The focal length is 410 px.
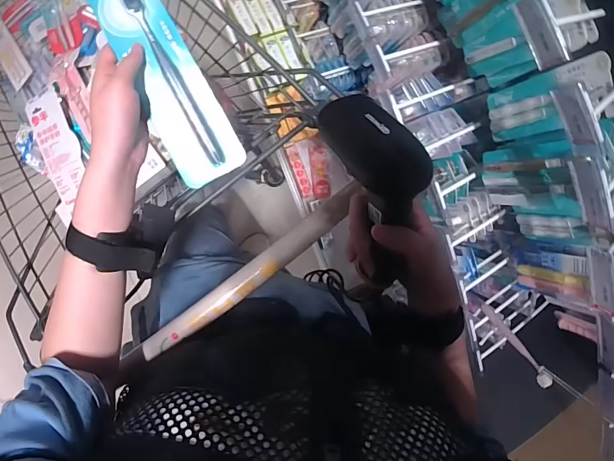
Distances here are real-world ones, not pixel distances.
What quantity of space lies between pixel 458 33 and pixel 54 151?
27.55 inches

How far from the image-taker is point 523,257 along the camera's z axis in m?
0.556

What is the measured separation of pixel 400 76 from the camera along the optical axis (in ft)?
2.041

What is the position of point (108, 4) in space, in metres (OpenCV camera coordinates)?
(-0.180, -0.209, 0.301)

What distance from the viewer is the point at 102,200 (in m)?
0.300

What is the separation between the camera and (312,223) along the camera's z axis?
0.414m

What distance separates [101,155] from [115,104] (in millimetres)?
43

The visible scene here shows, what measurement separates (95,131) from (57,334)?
0.184 meters

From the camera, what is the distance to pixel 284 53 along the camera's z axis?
3.672ft

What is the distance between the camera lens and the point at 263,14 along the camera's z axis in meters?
1.088

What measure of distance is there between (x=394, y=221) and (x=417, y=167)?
4.8cm

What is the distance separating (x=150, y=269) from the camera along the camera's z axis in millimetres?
332

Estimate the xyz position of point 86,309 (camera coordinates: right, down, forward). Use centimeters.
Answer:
(-18.6, 7.1, 30.8)

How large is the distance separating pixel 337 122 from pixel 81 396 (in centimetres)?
29.8

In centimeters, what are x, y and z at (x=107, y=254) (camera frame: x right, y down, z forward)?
(-16.4, 2.3, 30.8)

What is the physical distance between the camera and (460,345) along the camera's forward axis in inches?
14.86

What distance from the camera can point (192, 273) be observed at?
1.833ft
